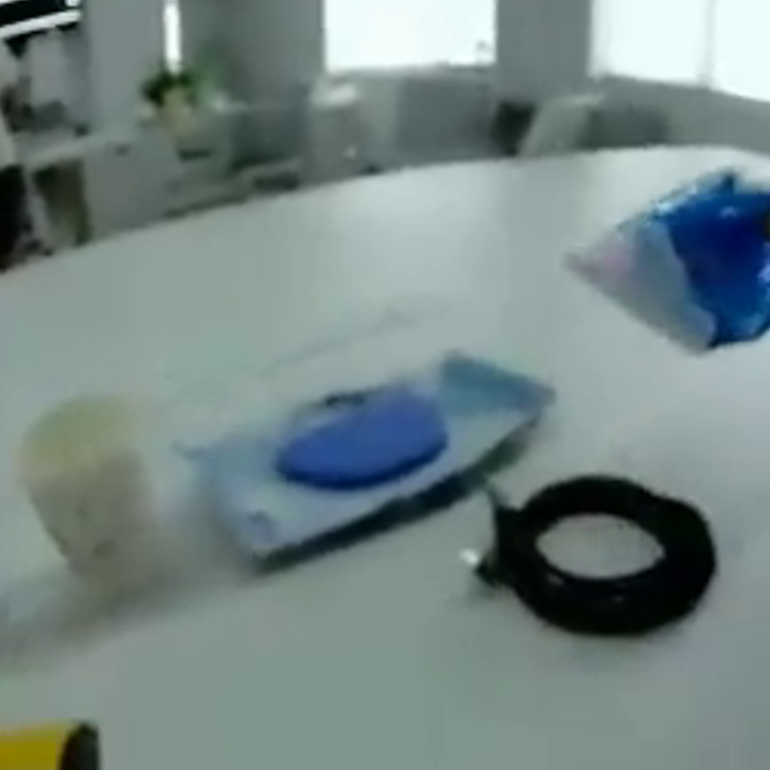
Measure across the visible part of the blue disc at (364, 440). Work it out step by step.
Physical size ≈ 10.1 cm
Endpoints: (279, 457), (445, 424)
Size in the image = √((445 - 279)² + (457 - 424)²) = 169 px
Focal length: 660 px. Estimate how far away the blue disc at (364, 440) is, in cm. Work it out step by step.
Depth = focal length · physical size / size in the image = 660 · 10.1 / 169 = 39.4 cm
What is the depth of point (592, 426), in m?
0.419
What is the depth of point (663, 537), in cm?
32.5
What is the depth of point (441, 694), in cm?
25.1
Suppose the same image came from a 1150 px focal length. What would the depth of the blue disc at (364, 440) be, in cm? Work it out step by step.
Depth = focal length · physical size / size in the image = 1150 · 10.1 / 169 = 68.7 cm
